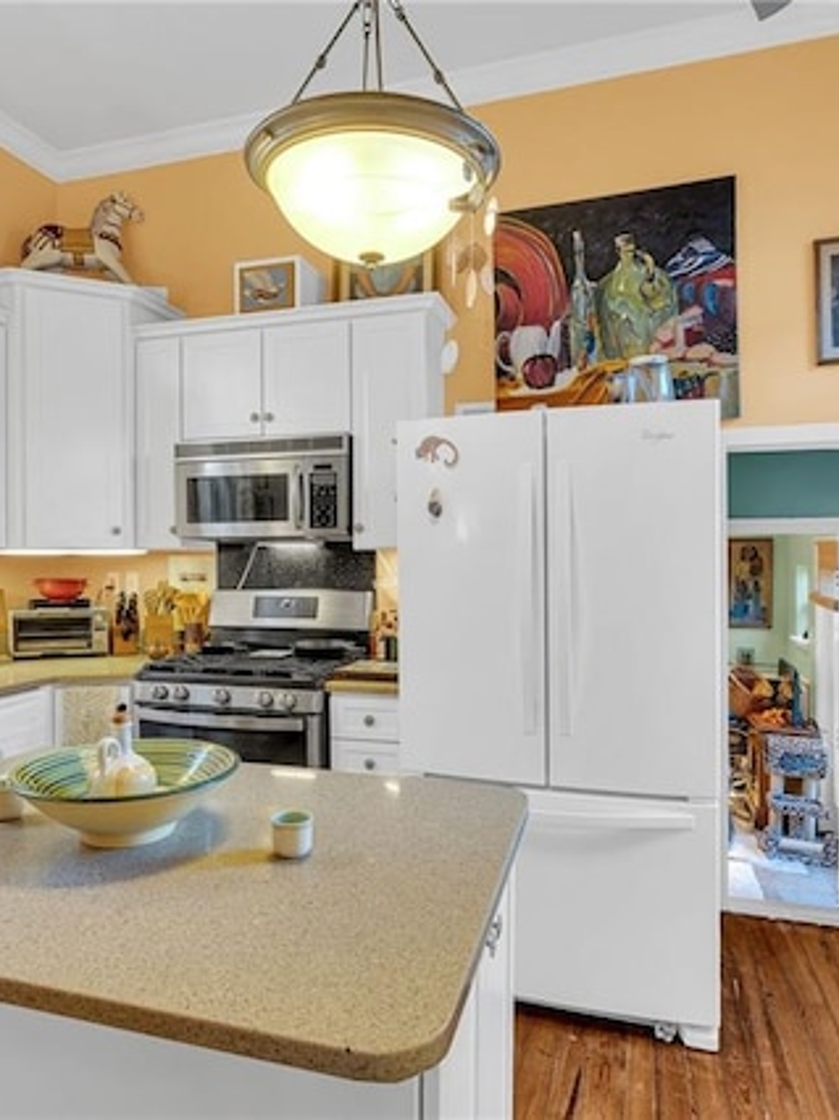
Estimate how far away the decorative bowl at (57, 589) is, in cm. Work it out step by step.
Opposite edges: (33, 584), (87, 584)
True span ≈ 24.4 cm
Apparent span = 87 - 33 = 54 px
Focal length ≈ 800 px
Depth = focal length × true span / apparent span = 800 × 24.4 / 54 = 361.5 cm
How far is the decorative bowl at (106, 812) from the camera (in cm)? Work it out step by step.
Opposite edges: (10, 787), (241, 762)
True span ≈ 35.2 cm
Apparent span = √((241 - 10)² + (787 - 762)²) = 232 px
Depth = focal length × true span / apparent span = 800 × 35.2 / 232 = 121.4 cm
